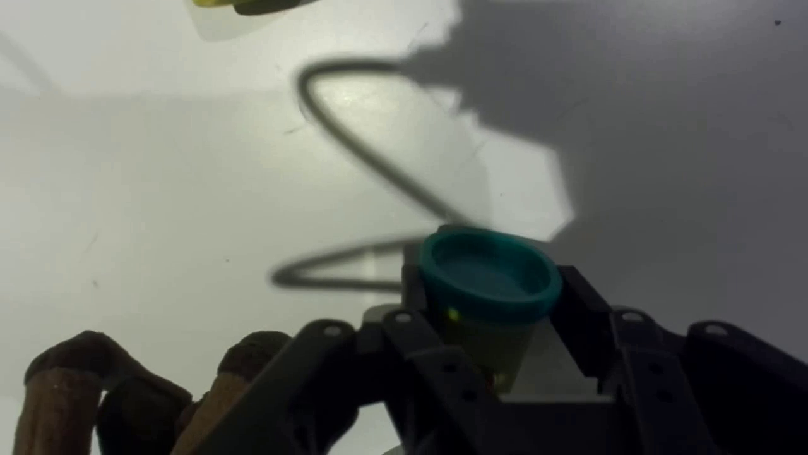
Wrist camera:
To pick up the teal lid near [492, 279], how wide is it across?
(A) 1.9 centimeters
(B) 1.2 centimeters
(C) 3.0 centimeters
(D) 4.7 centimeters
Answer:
(D) 4.7 centimeters
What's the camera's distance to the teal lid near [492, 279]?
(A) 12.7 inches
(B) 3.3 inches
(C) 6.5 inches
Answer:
(C) 6.5 inches
